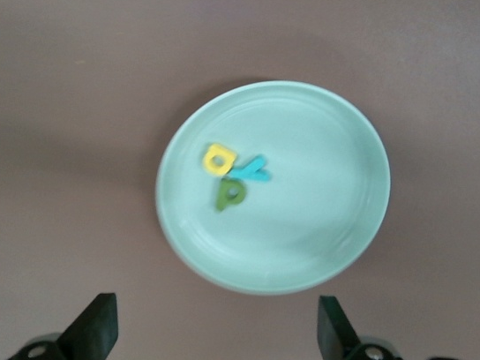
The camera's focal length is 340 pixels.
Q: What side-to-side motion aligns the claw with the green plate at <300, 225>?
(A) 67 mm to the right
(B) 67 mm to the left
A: A
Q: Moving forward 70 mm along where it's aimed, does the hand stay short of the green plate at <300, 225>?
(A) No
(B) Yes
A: B
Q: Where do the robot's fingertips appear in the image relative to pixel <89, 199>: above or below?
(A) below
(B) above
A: A
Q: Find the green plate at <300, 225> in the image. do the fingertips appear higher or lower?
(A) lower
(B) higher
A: A
